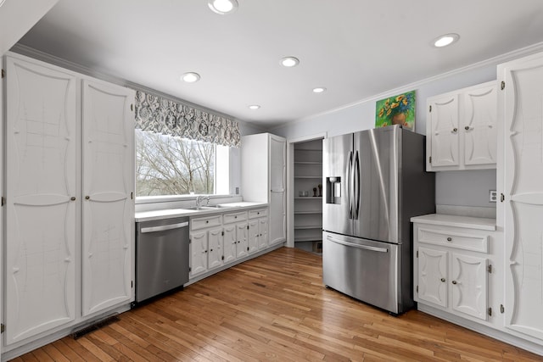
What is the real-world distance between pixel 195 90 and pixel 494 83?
323cm

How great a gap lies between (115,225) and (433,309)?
3215 millimetres

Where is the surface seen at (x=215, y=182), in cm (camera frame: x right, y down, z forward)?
(-101, 3, 464)

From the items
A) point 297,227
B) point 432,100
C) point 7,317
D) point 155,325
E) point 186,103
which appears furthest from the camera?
point 297,227

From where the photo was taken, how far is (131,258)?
2.63 meters

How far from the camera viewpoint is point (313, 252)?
5223 mm

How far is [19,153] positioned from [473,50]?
3.94 metres

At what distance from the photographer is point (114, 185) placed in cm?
247

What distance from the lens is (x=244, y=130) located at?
16.9 feet

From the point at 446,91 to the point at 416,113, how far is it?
1.23 feet

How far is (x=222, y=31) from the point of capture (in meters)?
2.09

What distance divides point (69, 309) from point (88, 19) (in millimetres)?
2310

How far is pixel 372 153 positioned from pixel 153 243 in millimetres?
2558

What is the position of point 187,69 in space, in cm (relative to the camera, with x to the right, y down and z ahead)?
(-92, -121, 279)

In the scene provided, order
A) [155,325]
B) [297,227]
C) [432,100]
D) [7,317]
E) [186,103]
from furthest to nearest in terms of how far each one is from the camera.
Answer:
[297,227]
[186,103]
[432,100]
[155,325]
[7,317]

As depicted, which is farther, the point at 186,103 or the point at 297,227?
the point at 297,227

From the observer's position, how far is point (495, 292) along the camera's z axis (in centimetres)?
212

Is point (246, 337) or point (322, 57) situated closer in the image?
point (246, 337)

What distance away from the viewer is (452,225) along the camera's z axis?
92.2 inches

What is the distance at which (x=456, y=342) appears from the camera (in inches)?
82.0

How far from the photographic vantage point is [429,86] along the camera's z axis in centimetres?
311

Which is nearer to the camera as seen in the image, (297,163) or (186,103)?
(186,103)

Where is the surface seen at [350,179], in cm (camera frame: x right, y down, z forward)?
(90, -2, 290)
